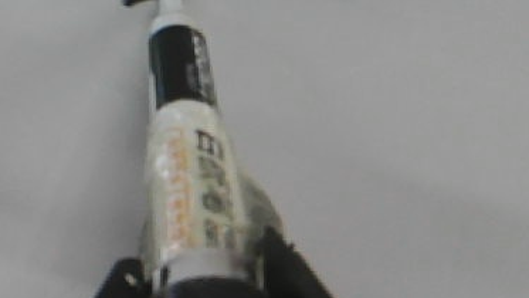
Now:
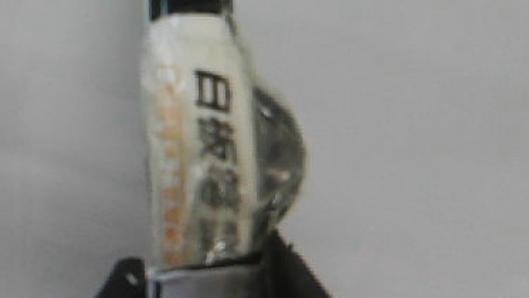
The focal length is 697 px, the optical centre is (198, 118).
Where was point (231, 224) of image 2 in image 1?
moved
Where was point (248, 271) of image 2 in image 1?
on the gripper
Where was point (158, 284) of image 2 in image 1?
on the gripper
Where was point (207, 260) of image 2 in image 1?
moved
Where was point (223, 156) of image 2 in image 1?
moved
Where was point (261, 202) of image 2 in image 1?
moved
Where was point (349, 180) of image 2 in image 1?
out of view
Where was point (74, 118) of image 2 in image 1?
out of view
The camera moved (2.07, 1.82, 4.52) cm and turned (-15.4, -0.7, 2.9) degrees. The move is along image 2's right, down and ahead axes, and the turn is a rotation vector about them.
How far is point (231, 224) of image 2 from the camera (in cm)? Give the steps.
Same point in image 1: it moved, so can't triangulate
Estimated depth ≈ 10.6 cm
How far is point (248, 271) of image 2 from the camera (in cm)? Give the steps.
Same point in image 1: it moves with the camera, so can't triangulate
Estimated depth ≈ 10.3 cm
